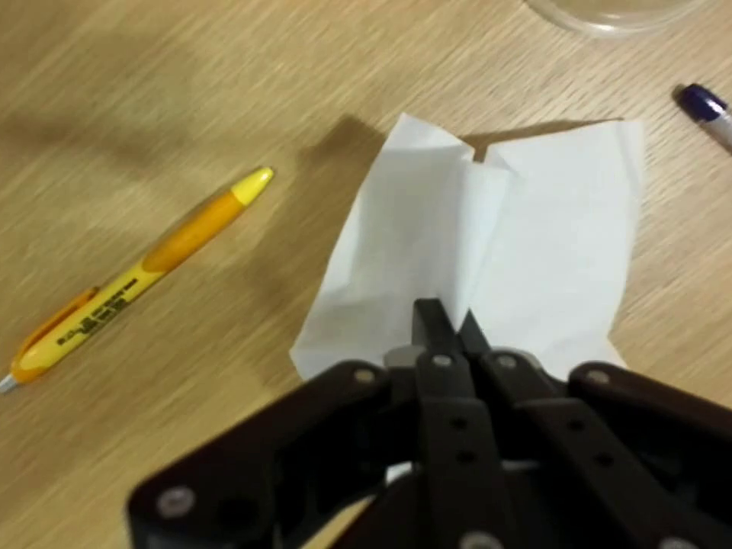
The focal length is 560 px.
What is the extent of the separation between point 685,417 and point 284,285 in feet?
0.50

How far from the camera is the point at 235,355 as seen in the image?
0.755 feet

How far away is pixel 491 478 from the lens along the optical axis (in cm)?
8.4

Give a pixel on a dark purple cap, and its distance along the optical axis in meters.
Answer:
(704, 103), 0.218 meters

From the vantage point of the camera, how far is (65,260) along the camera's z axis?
21.3cm

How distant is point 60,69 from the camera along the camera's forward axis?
0.20 m

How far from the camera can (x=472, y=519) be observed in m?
0.07

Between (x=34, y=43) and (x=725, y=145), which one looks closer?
(x=34, y=43)

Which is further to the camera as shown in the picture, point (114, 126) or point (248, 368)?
point (248, 368)

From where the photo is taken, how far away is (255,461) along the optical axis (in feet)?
0.31

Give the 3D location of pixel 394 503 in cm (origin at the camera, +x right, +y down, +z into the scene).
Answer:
(0.4, 3.6, 8.8)

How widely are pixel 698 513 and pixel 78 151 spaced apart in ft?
0.70

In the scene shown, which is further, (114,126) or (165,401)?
(165,401)

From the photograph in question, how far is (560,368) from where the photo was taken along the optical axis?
219mm

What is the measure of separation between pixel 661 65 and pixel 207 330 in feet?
0.68

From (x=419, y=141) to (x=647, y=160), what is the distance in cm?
10.1

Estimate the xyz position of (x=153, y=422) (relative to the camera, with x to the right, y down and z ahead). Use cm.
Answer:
(-9.0, 6.2, 23.2)

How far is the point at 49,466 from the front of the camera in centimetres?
23.0
